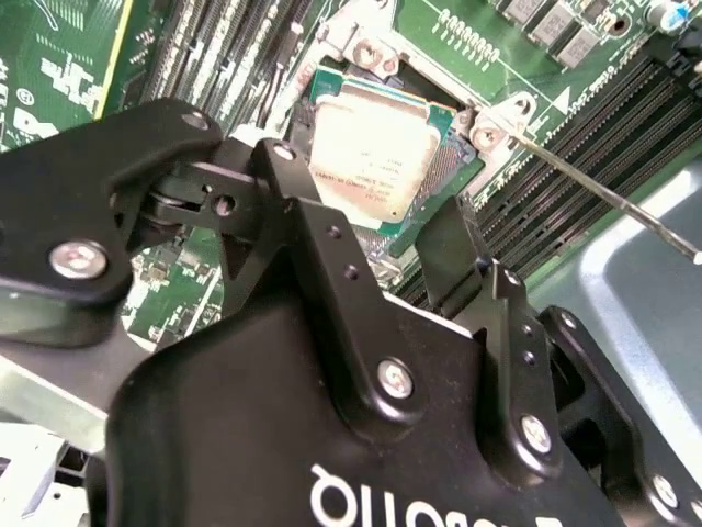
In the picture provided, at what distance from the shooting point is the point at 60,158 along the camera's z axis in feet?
0.237

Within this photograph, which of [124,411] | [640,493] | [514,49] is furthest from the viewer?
[514,49]

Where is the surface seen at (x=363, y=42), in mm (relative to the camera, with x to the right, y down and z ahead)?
(4, -63, 125)

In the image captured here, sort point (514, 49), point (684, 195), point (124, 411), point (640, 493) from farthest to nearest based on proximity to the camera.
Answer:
point (684, 195) > point (514, 49) > point (640, 493) > point (124, 411)

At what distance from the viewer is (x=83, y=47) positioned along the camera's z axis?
0.435 feet

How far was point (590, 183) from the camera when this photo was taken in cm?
10.7

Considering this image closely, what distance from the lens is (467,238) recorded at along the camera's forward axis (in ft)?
0.440

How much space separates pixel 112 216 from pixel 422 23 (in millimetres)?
101

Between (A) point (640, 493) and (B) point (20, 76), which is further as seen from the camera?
(B) point (20, 76)

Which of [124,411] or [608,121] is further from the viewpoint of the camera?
[608,121]

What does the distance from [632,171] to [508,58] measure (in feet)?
0.202

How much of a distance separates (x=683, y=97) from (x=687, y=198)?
3.8cm

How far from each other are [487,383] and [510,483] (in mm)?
19

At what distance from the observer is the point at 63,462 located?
20.0cm

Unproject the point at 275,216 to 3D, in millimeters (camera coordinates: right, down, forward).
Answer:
(-17, -10, 99)

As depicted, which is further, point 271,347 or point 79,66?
point 79,66

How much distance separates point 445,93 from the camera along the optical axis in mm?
135

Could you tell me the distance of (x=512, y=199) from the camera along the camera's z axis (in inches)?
6.17

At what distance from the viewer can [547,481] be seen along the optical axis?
0.236 ft

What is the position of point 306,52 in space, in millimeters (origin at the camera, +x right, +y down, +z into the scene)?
(-13, -63, 130)

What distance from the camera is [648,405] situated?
12.9 centimetres

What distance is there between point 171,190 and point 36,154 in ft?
0.105

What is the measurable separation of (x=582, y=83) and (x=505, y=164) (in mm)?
33
